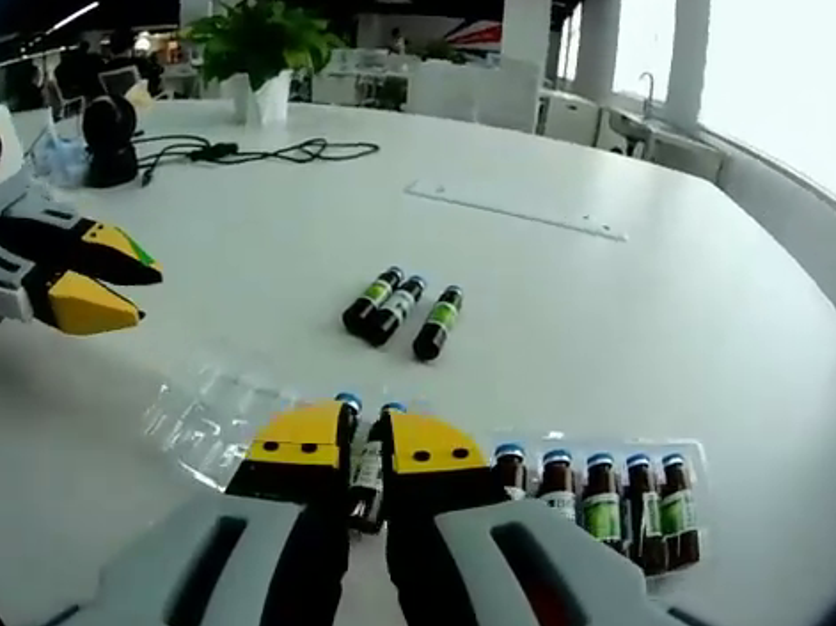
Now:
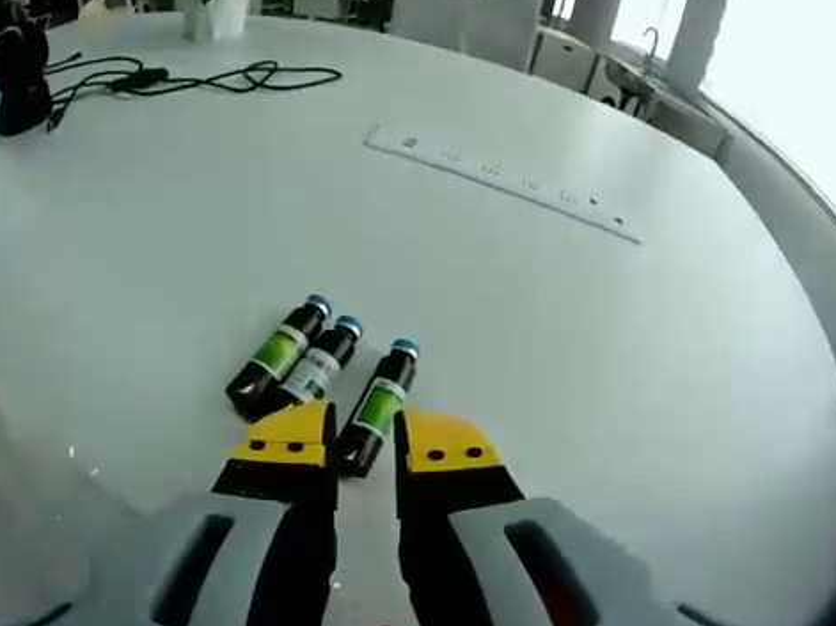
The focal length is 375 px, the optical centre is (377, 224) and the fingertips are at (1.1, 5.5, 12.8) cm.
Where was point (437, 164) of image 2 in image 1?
[466, 202]
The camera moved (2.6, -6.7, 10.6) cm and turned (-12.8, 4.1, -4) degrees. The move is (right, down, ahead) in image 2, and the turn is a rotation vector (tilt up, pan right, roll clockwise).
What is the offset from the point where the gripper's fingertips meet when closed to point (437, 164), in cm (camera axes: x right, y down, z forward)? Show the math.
In image 1: (466, 202)
Lens distortion: small
With the camera's turn undone = (466, 202) rotated by (12.8, -4.1, 4) degrees = (445, 122)
Shift in y = 122 - 164 = -42 px
Pixels from centre = 122 - 224 = -102 px
Depth = (focal length · move down - pixels from centre · move ahead) / shift = (375 · (-6.7) - (-102) · 10.6) / (-42) = (-2512.5 - (-1081.2)) / (-42) = -1431.3 / (-42) = 34.1 cm
Right of the camera ≈ 5.6 cm
Down from the camera ≈ -5.6 cm
Offset = (right, down, depth) - fingertips = (5.6, -5.6, 34.1) - (1.1, 5.5, 12.8) = (4.5, -11.1, 21.3) cm
Between the fingers? no
